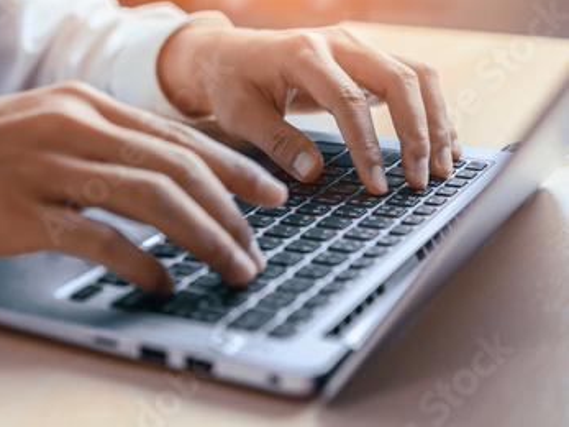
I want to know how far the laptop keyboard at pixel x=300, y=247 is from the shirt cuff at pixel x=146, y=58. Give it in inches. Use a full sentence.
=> The actual distance between the laptop keyboard at pixel x=300, y=247 and the shirt cuff at pixel x=146, y=58 is close to 13.6 inches.
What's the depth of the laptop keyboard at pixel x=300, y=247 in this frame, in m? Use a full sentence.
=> The camera is separated from the laptop keyboard at pixel x=300, y=247 by 0.588 metres.
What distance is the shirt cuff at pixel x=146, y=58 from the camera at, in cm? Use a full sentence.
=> From where the picture was taken, the shirt cuff at pixel x=146, y=58 is about 90.8 centimetres away.
